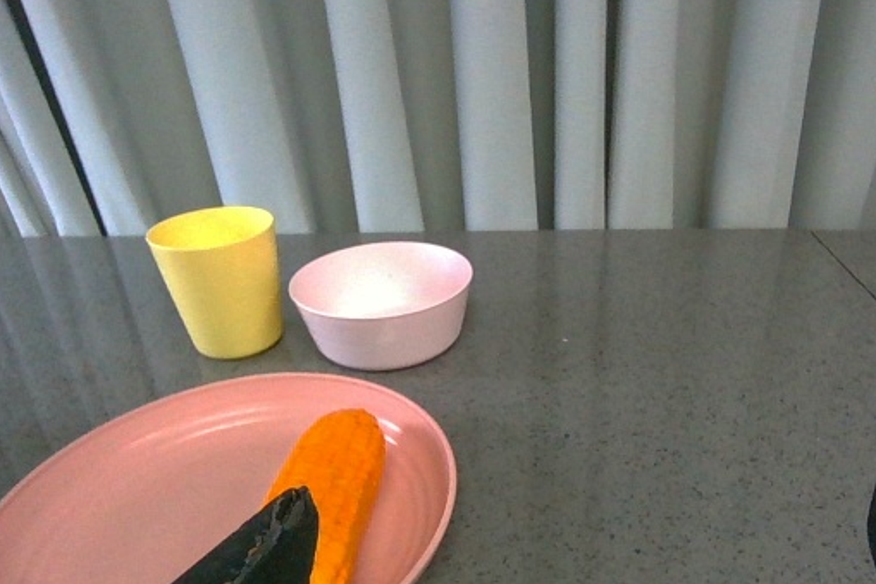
Q: What would it take, sideways and vertically, for the arm to point at the plate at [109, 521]? Use inches. Number only. Positive means right and up.
A: -7.8, -6.2
Q: How far past the fingertips, in the pointing direction, is the plate? Use inches. Number only.
A: 6.2
Q: What's the lateral misalignment of the orange corn relative to the jaws? Use inches. Number only. Positive means right.
A: -3.4
